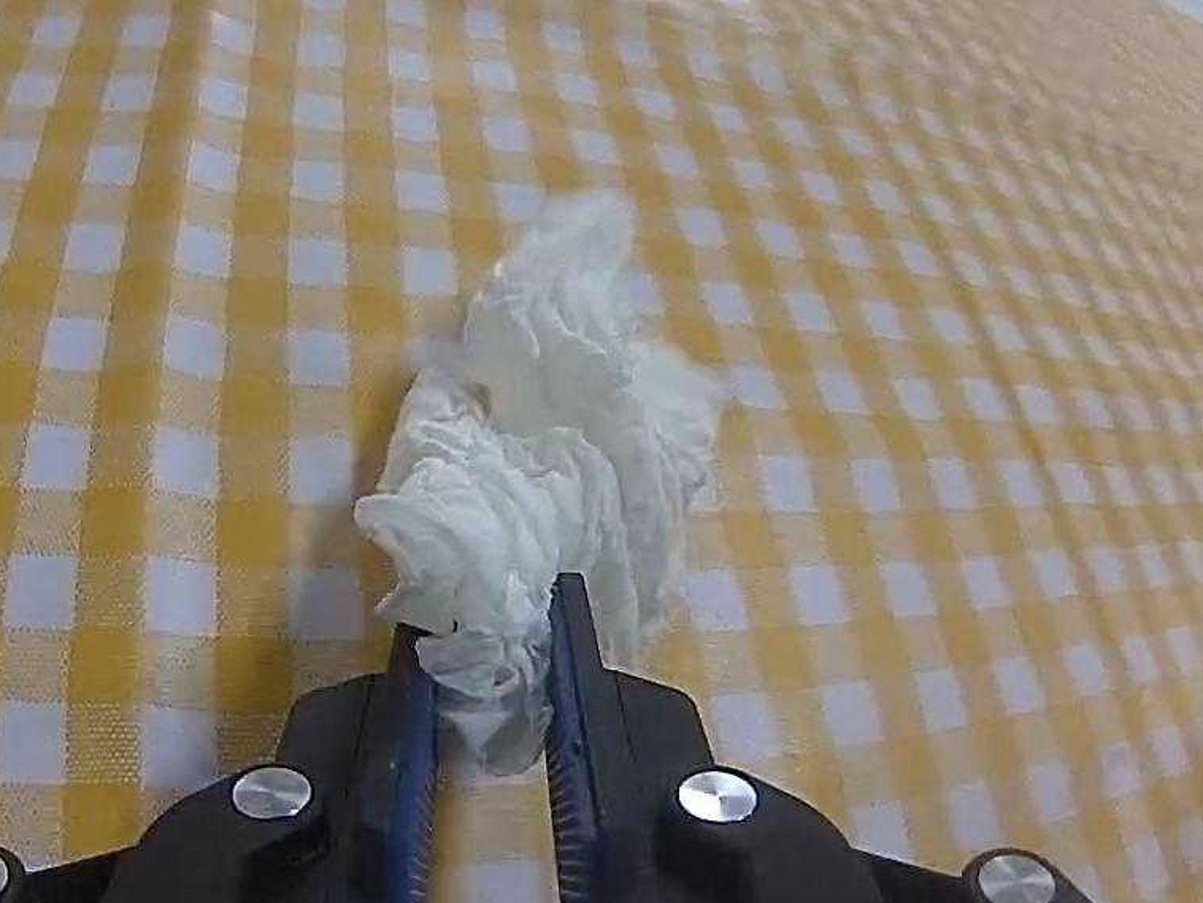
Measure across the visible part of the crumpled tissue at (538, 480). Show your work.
True size ~ 4.5 cm
Edge pixels: (397, 416), (683, 546)
Size in the image = sqrt((683 - 397)**2 + (546 - 416)**2) = 314 px
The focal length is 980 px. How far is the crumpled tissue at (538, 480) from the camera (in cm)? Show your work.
Distance from the camera = focal length * true size / size in the image = 980 * 4.5 / 314 = 14.0 cm
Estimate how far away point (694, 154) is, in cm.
22.5
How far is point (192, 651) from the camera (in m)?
0.129
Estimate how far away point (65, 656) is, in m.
0.124
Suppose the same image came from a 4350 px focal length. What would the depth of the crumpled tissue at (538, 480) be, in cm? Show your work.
Distance from the camera = focal length * true size / size in the image = 4350 * 4.5 / 314 = 62.3 cm
